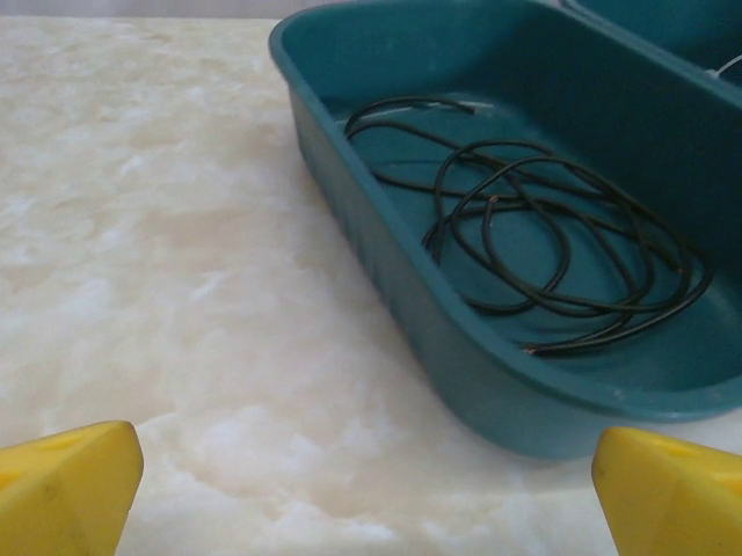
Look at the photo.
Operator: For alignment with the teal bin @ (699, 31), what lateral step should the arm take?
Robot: Right: 23.6 cm
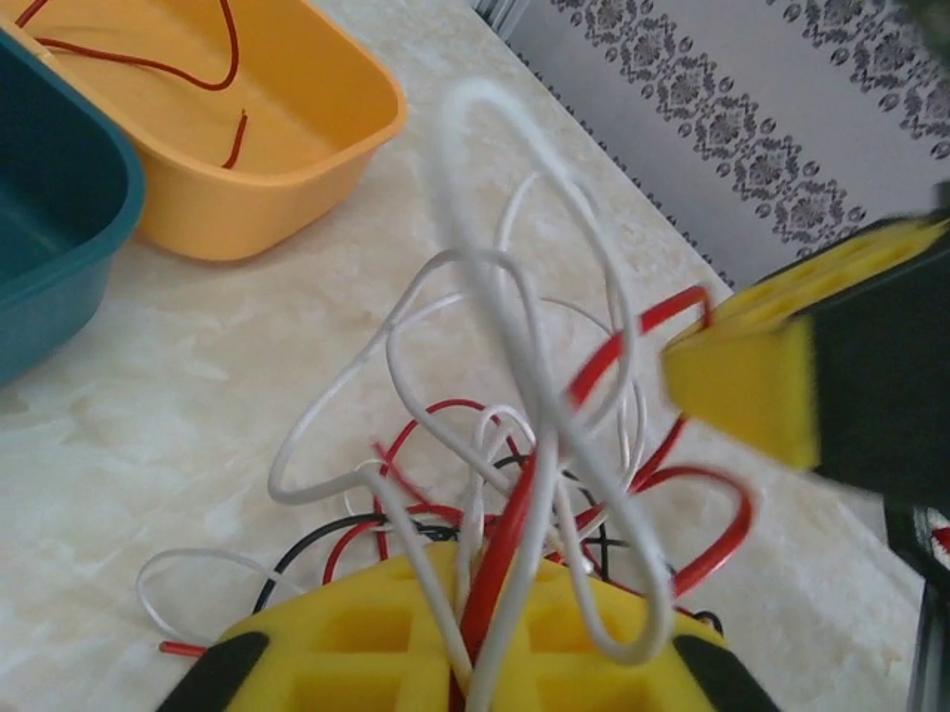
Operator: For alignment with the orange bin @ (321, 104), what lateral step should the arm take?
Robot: Left: 8.9 cm
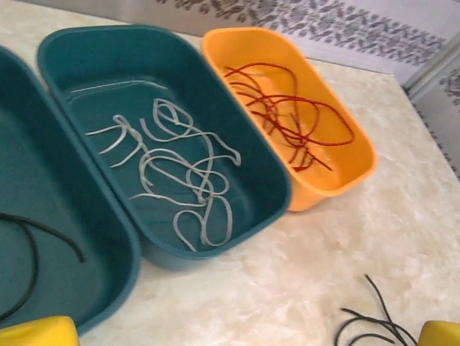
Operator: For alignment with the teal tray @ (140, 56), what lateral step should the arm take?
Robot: Left: 11.8 cm
